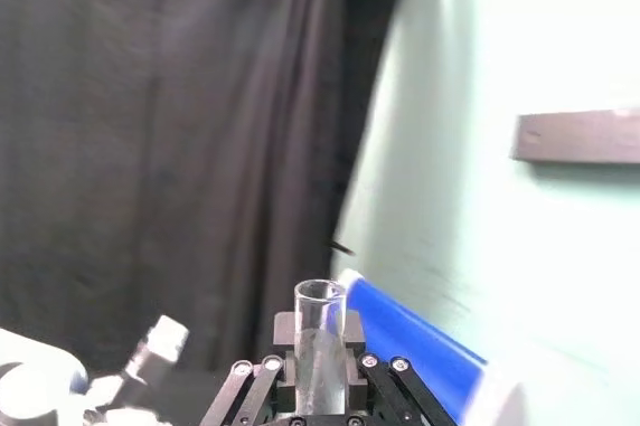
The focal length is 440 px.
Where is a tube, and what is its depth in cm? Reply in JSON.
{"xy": [327, 395], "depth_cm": 14.2}
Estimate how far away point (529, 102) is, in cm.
85.0
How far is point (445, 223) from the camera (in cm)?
103.2
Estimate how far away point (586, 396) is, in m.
0.67
